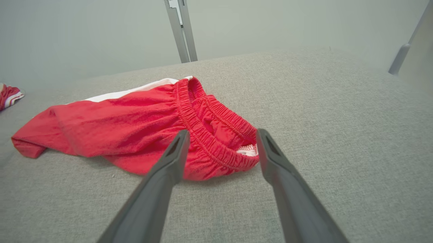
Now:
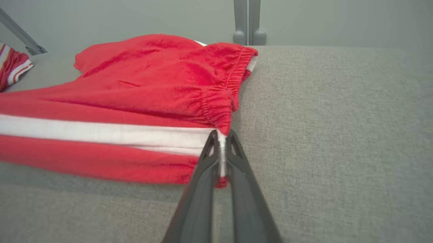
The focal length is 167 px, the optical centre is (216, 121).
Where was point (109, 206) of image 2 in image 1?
hidden
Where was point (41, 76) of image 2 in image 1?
[37, 96]
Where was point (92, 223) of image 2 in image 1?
hidden
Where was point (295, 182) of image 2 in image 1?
[216, 89]
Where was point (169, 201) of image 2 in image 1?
hidden
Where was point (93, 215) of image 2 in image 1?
hidden
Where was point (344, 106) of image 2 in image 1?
[236, 66]
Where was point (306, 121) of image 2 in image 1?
[220, 73]
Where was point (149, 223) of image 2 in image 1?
hidden
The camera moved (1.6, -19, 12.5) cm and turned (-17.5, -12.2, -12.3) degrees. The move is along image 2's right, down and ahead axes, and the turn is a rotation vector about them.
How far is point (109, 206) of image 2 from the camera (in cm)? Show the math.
In image 1: hidden, so can't triangulate
Depth ≈ 15.1 cm
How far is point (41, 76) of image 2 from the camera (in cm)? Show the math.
In image 1: (37, 96)
Lens distortion: too large to triangulate
Depth ≈ 31.1 cm
